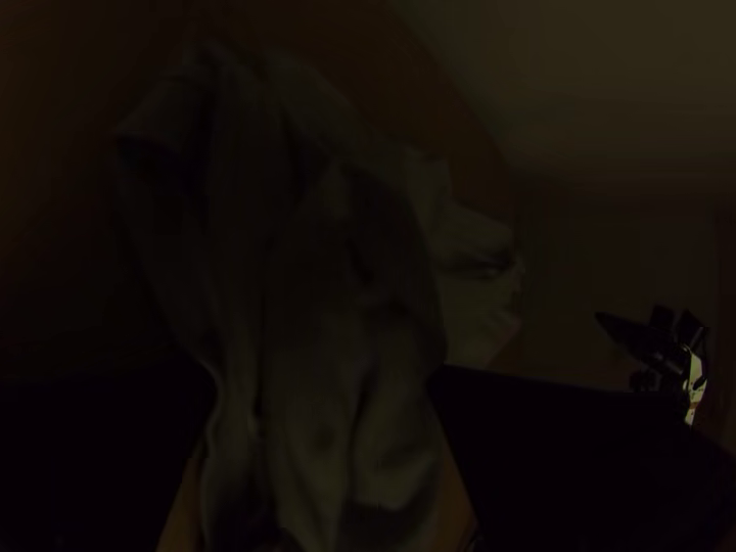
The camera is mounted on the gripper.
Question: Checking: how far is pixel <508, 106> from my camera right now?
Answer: 56.6 cm.

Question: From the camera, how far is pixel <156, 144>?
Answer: 9.6 cm.

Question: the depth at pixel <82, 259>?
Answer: 7.8 cm.

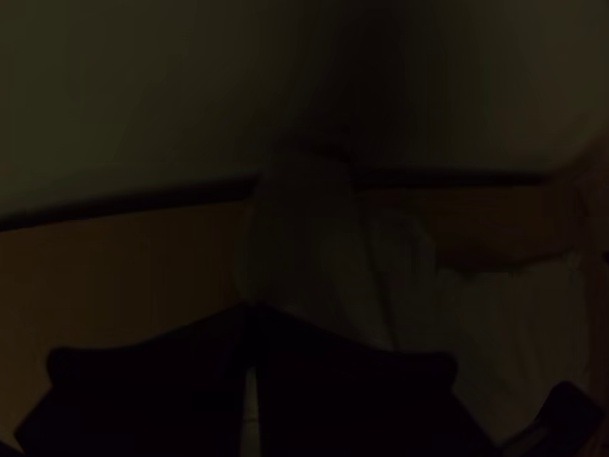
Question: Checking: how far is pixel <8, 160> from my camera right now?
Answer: 11.8 cm.

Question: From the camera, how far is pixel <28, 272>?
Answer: 15.2 cm.

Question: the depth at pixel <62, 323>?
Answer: 14.7 cm.

